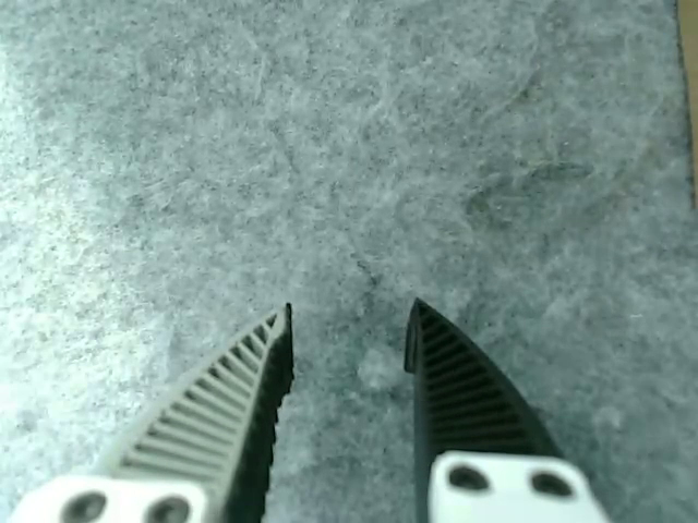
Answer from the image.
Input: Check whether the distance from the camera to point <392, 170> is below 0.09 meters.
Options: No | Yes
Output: No
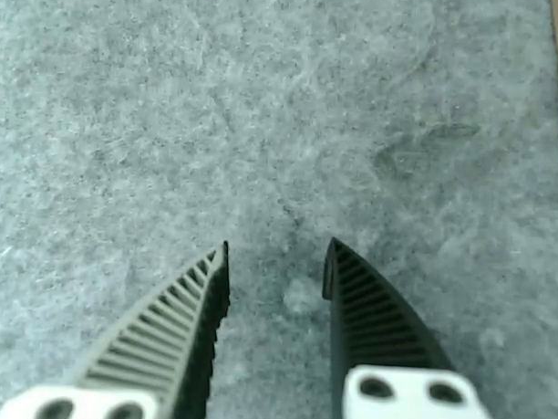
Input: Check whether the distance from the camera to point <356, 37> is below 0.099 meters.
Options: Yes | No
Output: No
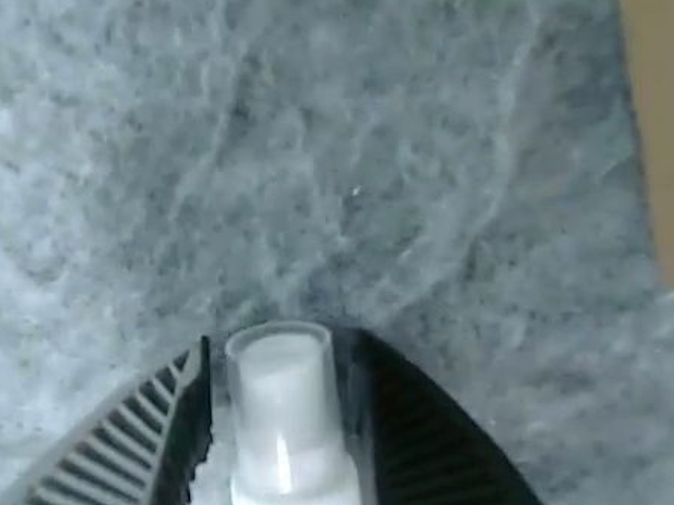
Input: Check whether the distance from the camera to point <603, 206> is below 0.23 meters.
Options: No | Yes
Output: Yes
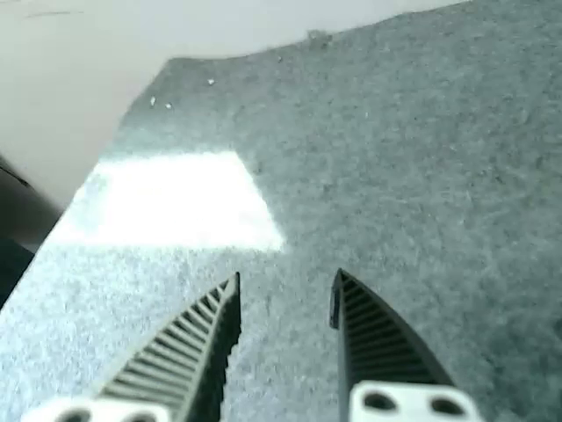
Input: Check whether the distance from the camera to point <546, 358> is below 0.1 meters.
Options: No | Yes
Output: No
